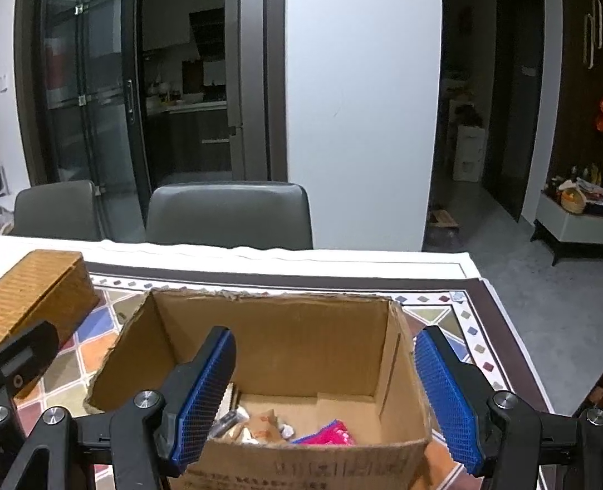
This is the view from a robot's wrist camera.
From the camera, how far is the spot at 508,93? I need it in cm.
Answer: 257.0cm
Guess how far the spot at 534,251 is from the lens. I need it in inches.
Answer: 78.7in
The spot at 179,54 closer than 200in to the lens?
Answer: Yes
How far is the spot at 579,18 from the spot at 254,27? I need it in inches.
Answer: 82.1in
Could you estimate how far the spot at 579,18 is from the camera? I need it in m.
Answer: 1.304m
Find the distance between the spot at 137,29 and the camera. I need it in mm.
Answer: 1234mm
